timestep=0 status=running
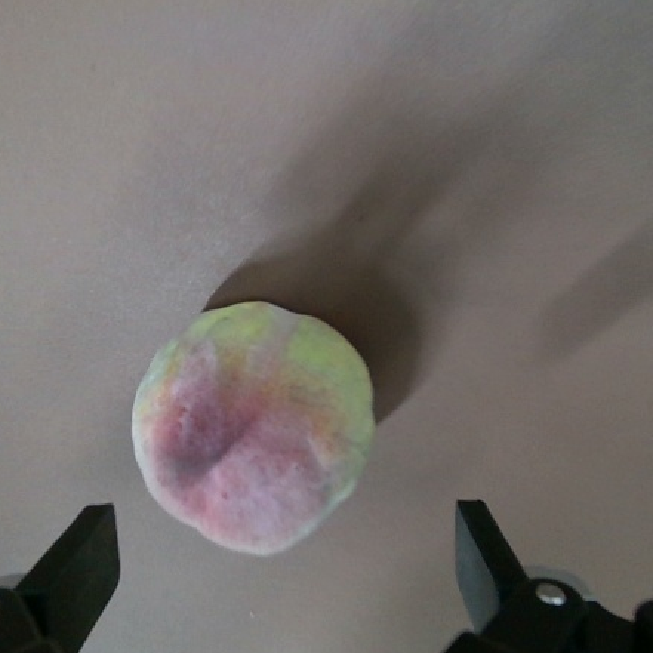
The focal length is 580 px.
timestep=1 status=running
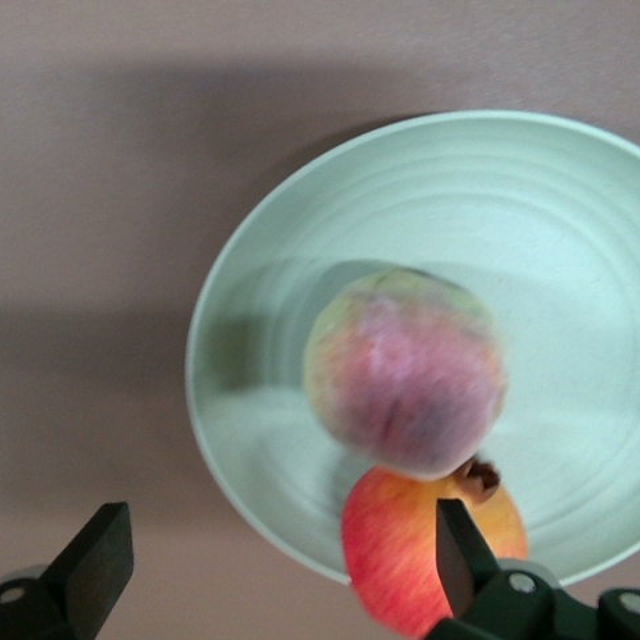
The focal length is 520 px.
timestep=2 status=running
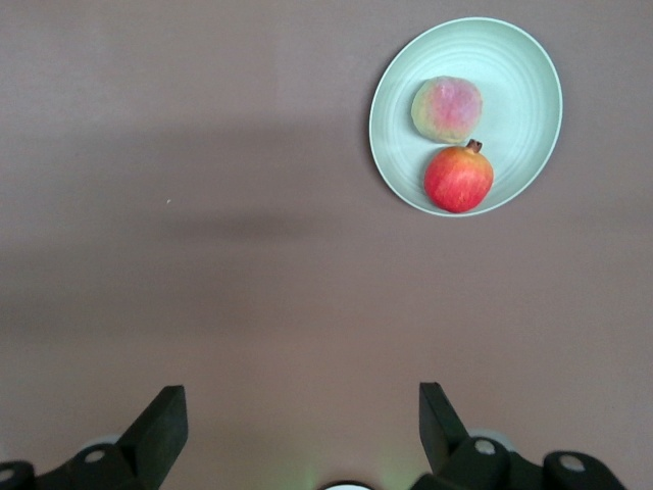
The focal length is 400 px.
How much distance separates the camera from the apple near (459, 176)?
around 44.7 cm

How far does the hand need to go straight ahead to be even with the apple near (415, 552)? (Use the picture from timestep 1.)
around 3.3 cm

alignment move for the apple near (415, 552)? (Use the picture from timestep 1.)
right 4.9 cm, down 3.5 cm

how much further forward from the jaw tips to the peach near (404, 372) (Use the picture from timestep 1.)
around 1.2 cm

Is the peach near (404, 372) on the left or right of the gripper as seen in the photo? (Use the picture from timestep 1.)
right

